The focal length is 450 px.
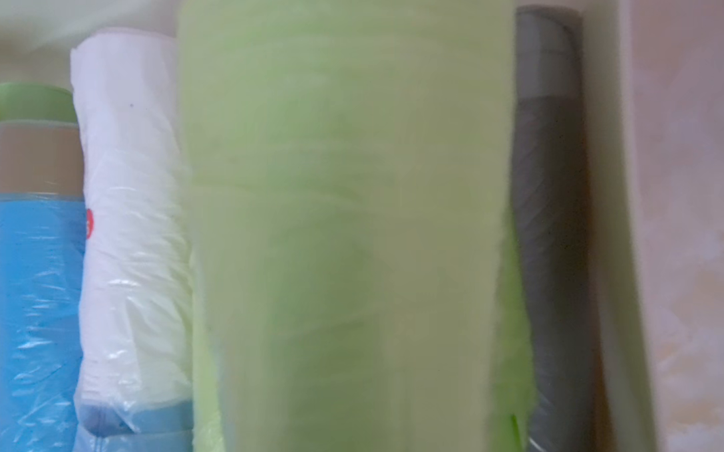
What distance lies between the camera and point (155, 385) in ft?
0.470

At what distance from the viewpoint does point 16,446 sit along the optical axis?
0.162 metres

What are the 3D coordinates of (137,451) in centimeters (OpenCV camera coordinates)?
(-7.4, 6.9, 14.2)

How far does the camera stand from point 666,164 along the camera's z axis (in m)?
0.166

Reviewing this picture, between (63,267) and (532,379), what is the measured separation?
6.59 inches

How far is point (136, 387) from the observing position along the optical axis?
0.142 meters

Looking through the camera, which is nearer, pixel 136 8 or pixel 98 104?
pixel 98 104

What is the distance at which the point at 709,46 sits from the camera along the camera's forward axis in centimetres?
16.4

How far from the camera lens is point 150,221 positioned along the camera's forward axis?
0.149 metres

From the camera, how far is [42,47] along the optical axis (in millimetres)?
269

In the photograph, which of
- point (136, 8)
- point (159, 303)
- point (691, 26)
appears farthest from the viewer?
point (136, 8)

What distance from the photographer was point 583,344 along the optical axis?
134mm

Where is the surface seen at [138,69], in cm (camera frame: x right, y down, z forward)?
(-7.6, -4.9, 15.1)

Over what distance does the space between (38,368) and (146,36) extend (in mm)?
122

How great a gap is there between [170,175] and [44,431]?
0.348ft

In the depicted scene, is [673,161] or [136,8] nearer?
[673,161]

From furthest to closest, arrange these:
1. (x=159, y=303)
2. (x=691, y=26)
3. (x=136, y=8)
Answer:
1. (x=136, y=8)
2. (x=691, y=26)
3. (x=159, y=303)

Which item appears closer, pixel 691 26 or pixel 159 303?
pixel 159 303

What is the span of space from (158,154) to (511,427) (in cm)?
13.4

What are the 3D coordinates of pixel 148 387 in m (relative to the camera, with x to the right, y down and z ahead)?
(-0.070, 0.050, 0.143)

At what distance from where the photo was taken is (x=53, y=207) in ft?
0.549

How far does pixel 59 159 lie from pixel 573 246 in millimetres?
185

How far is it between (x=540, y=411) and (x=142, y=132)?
151 mm
